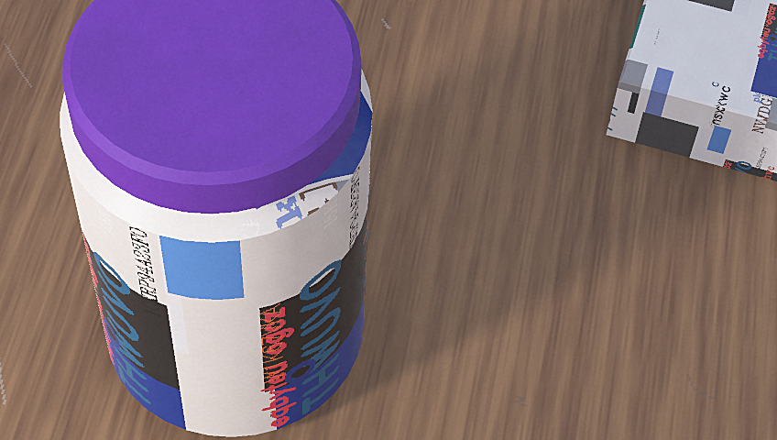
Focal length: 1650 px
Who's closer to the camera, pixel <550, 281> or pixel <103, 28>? pixel <103, 28>
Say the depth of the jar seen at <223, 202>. 14.1 inches
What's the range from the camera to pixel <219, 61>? 14.5 inches
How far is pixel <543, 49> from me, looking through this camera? 20.9 inches
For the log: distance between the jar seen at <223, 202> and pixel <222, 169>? 0.4 inches
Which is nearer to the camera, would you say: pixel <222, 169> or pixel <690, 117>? pixel <222, 169>
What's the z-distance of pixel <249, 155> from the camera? 13.9 inches
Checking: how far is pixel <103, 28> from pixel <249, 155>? 1.9 inches
